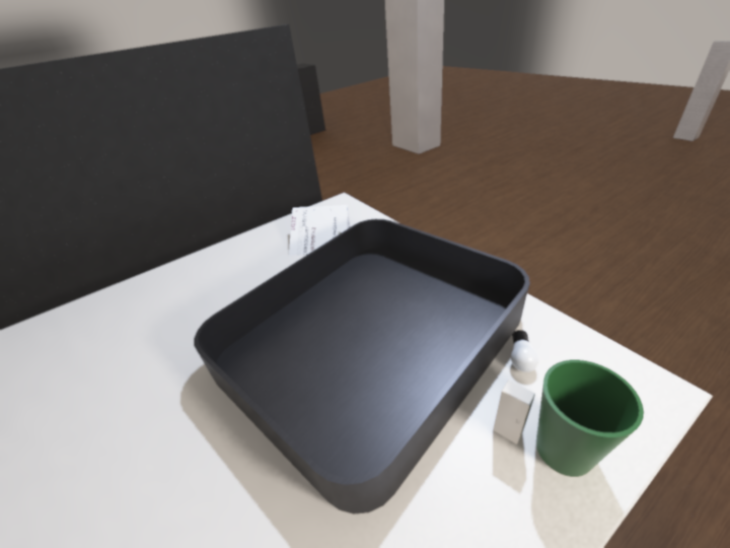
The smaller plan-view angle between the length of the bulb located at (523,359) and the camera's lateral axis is 80 deg.
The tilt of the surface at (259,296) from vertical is 0 deg.
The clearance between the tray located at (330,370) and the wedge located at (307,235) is 0.02 meters.
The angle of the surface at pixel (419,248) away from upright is 0 deg.
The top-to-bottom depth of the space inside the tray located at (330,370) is 0.05 meters.
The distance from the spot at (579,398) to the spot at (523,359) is 0.07 meters.
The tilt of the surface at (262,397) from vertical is 90 deg.
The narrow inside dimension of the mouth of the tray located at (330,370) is 0.26 meters.
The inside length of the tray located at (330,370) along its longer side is 0.32 meters.
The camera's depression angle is 38 deg.
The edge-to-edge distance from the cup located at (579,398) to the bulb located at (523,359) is 0.05 meters.
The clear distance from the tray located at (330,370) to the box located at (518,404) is 0.04 meters.
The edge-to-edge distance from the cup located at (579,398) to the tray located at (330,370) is 0.06 meters.
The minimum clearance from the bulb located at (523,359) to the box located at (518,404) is 0.06 meters.
